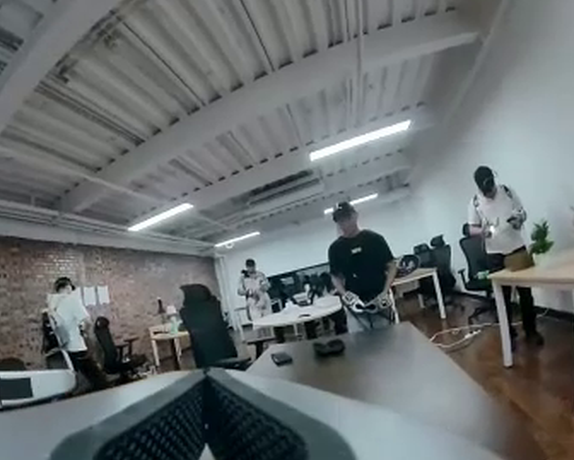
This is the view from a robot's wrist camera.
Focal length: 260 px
front-most of the point at (262, 146), the point at (240, 129) - The point at (240, 129)
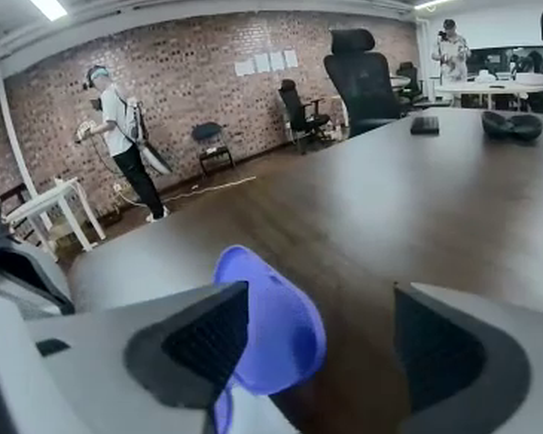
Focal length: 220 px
front-most of the point at (344, 241), the point at (298, 135) - The point at (344, 241)
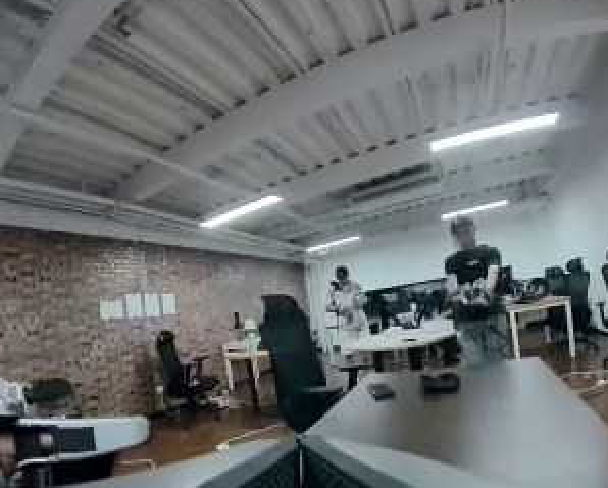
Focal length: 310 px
front-most of the point at (92, 409), the point at (54, 395) - The point at (54, 395)
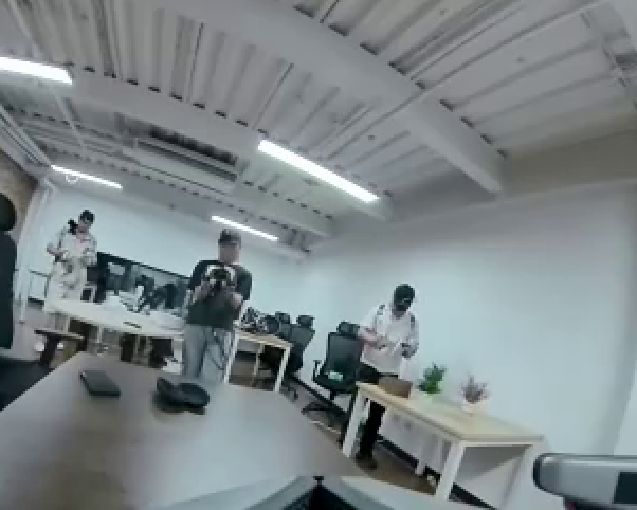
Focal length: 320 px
front-most of the point at (301, 396), the point at (343, 138) - The point at (343, 138)
